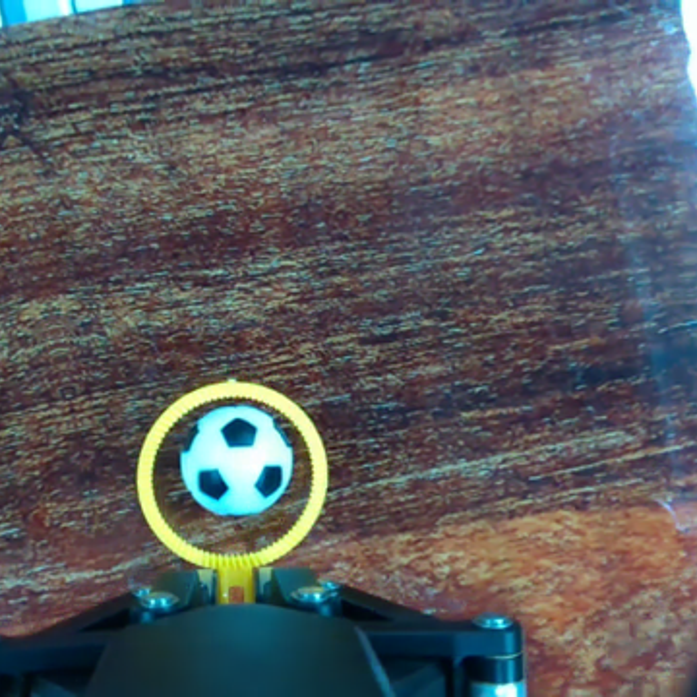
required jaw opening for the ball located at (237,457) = 34 mm
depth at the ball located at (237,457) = 257 mm
